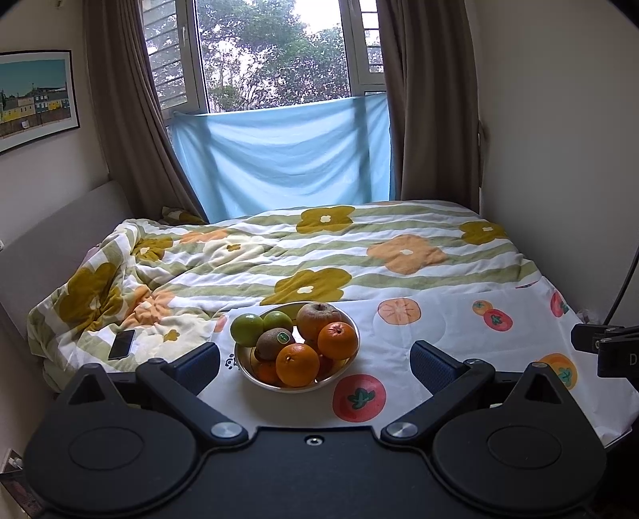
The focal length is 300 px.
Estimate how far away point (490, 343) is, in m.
0.435
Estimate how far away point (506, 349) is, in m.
0.416
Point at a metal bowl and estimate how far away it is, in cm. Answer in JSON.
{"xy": [346, 364], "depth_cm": 40.9}
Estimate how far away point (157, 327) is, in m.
0.876
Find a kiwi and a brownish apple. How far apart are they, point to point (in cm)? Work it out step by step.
Kiwi: pixel (274, 342), depth ≈ 42.6 cm
Brownish apple: pixel (318, 317), depth ≈ 45.2 cm
Offset across the image ≈ 7.2 cm
Depth offset = 45.2 - 42.6 = 2.6 cm
Total distance = √(offset across the image² + depth offset²) = √(7.2² + 2.6²) = 7.7 cm
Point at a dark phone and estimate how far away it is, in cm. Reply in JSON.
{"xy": [122, 344], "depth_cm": 79.2}
